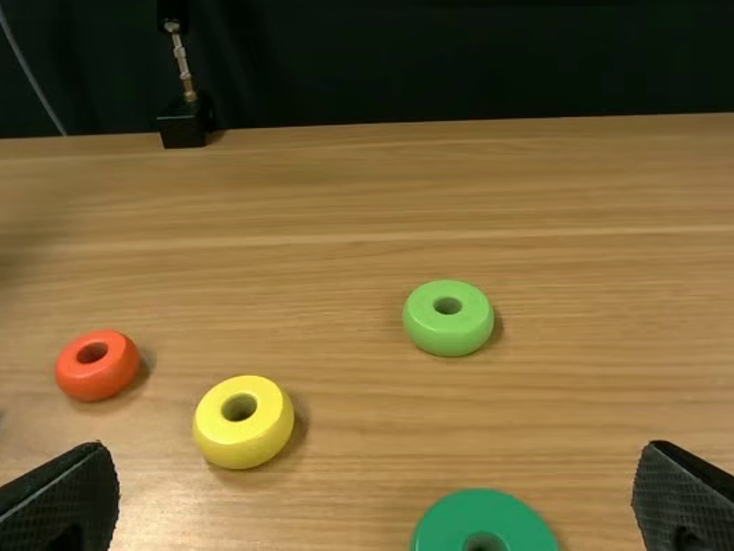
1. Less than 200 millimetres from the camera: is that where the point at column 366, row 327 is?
No.
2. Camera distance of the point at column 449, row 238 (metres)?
0.409 metres.
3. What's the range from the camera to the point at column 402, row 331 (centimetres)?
32.9 centimetres.
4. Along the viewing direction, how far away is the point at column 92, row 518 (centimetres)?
8.9 centimetres.
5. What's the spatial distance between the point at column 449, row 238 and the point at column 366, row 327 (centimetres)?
11.4 centimetres.
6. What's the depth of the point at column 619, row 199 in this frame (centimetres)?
44.0 centimetres.
